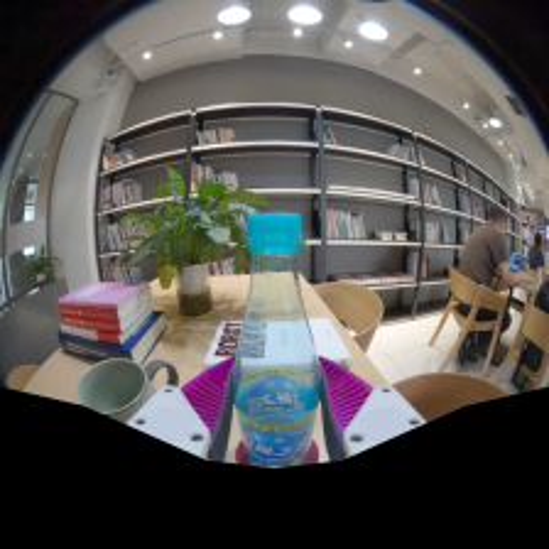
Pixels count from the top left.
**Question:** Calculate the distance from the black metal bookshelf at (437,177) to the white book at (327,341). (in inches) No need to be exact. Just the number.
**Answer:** 104

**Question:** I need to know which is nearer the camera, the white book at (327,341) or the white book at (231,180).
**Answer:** white book at (327,341)

